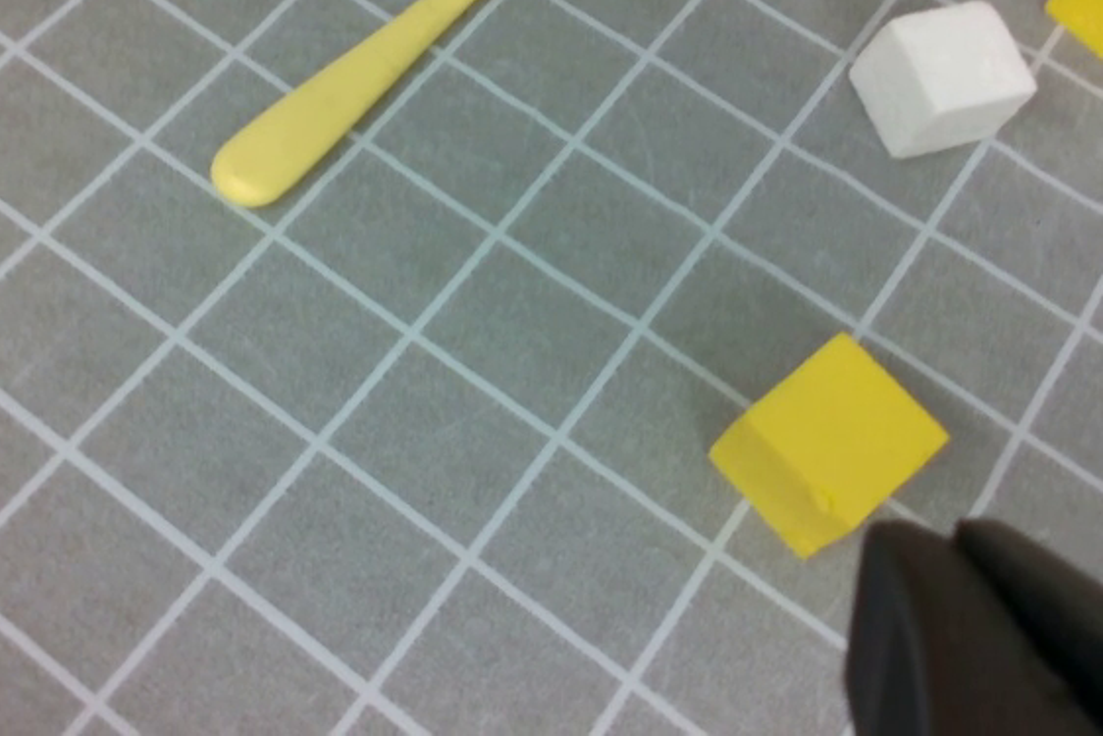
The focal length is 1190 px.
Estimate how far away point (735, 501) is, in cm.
33.5
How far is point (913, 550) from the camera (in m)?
0.107
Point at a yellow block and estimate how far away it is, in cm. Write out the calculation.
Pixel: (827, 438)
Edge pixels: (757, 510), (896, 381)
Apparent size = sqrt((896 - 757)^2 + (510 - 381)^2) = 190 px
Physical size: about 5.2 cm
Distance = focal length * physical size / apparent size = 1190 * 5.2 / 190 = 32.6 cm
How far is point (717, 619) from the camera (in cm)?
32.1
